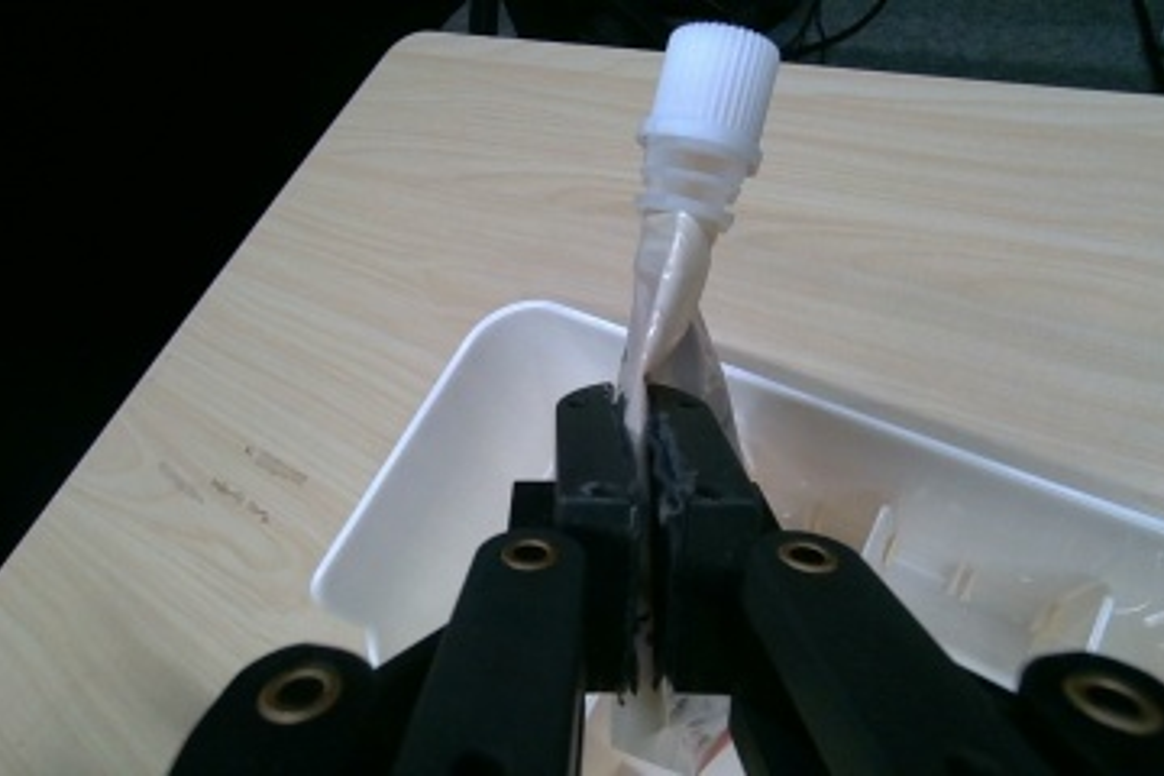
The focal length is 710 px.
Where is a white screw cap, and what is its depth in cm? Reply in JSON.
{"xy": [719, 66], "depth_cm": 8.6}
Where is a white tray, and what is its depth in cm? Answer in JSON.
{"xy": [1033, 570], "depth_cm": 19.9}
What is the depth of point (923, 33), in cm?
120.5
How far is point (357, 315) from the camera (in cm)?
40.0
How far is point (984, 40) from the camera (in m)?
1.151
